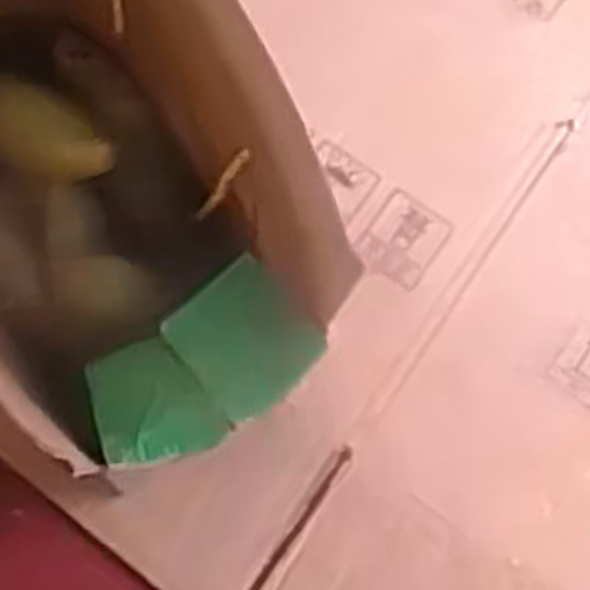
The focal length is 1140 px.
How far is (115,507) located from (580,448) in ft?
1.108

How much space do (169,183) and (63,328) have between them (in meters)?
0.123

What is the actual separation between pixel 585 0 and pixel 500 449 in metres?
0.375

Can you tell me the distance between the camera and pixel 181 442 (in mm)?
586

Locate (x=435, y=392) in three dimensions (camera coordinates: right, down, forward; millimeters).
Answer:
(101, 70, 877)

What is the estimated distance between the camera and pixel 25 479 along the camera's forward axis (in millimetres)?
829

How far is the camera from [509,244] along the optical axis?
91.0 cm

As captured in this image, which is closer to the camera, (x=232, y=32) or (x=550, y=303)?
(x=232, y=32)

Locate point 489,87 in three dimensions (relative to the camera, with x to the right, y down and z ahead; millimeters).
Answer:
(156, -167, 935)

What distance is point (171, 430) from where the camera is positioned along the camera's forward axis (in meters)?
0.587

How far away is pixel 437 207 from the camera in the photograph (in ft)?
2.990

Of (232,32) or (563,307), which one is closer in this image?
(232,32)

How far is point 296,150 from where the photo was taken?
58.3cm

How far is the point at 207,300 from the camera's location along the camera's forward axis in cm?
61.6

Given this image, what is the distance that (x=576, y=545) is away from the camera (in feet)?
2.811

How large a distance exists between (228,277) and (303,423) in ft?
0.848

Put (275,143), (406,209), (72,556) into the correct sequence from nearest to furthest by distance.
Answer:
(275,143) < (72,556) < (406,209)

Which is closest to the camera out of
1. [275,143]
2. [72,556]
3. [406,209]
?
[275,143]

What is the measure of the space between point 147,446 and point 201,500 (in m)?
0.259

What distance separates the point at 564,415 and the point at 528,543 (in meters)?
0.098

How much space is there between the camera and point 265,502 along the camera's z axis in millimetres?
836

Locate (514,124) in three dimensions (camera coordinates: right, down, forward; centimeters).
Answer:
(17.3, -13.7, 93.1)

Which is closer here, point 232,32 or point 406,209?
point 232,32
